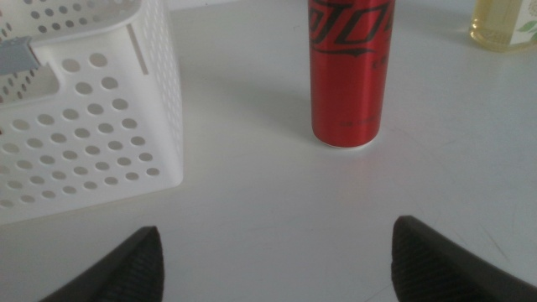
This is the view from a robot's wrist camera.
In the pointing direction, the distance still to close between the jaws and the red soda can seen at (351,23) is 0.13 m.
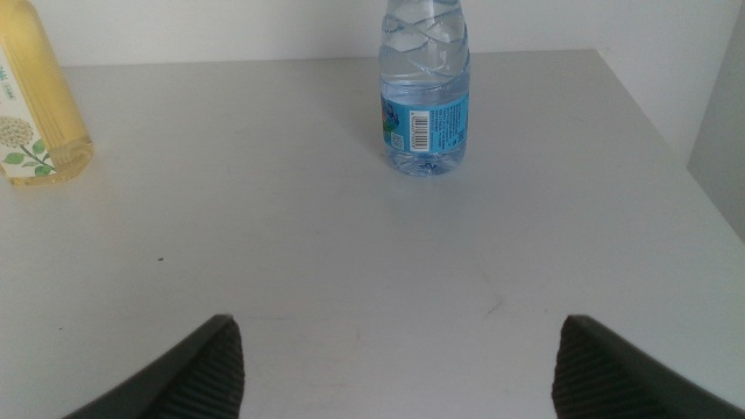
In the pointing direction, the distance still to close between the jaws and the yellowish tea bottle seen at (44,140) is 0.30 m.
